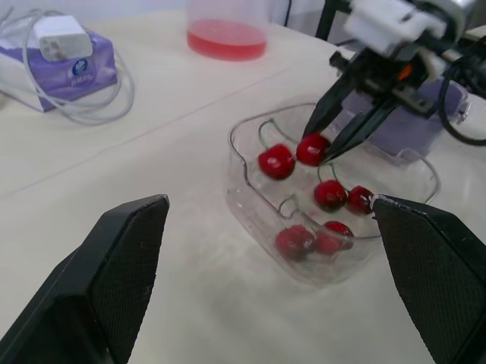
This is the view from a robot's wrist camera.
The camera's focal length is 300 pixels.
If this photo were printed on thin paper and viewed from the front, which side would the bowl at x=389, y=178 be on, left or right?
right
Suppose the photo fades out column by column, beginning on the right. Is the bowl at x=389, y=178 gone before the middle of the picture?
yes
